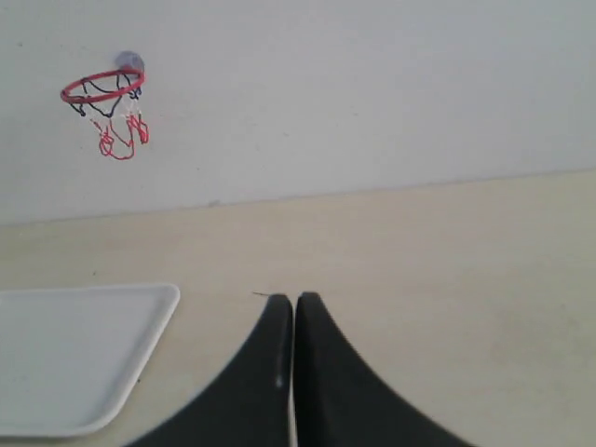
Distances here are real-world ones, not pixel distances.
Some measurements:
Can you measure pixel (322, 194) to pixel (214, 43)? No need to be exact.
around 10 inches
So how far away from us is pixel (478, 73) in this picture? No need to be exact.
around 24 inches
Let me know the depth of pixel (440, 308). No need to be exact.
around 17 inches
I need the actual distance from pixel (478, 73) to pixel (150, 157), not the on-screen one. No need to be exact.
around 19 inches
